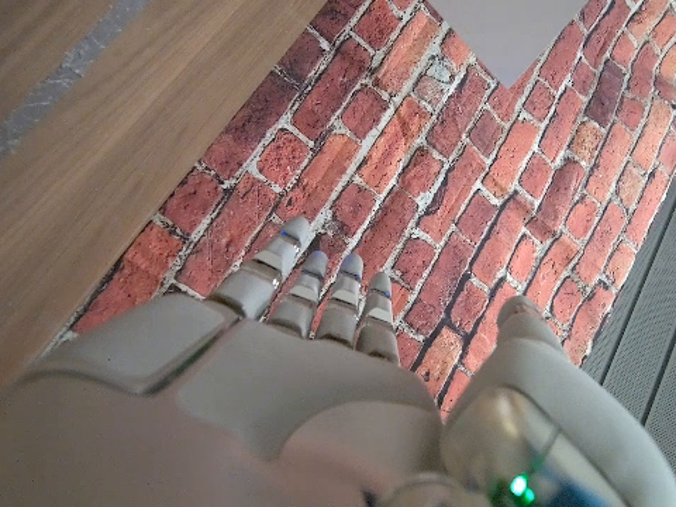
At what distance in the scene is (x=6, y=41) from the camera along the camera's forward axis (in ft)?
0.699

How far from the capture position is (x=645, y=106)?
0.667m

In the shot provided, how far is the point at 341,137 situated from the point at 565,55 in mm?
560

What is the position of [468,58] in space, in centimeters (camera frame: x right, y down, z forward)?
(26.0, -35.6, 60.6)

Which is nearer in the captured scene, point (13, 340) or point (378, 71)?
point (13, 340)

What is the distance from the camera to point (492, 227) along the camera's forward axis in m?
0.589

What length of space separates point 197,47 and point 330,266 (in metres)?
0.320

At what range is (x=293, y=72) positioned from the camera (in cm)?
55.2

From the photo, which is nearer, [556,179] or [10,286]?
[10,286]

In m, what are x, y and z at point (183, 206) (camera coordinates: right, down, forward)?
(-0.225, -0.064, 0.508)

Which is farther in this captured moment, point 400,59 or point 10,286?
point 400,59

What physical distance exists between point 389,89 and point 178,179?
37.5cm

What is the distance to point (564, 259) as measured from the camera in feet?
1.997

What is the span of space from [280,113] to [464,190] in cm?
35.2

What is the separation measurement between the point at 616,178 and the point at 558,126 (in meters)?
0.171

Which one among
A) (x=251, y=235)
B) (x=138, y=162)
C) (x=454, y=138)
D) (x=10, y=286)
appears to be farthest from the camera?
(x=454, y=138)

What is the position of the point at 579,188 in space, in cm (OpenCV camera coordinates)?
(51.7, -13.0, 61.5)

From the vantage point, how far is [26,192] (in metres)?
0.285

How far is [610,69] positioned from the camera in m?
0.681

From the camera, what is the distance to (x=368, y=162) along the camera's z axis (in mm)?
564

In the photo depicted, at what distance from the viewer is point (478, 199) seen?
587 mm

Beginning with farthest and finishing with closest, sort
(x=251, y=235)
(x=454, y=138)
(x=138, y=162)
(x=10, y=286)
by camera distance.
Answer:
(x=454, y=138)
(x=251, y=235)
(x=138, y=162)
(x=10, y=286)

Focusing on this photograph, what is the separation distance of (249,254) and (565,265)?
625 mm
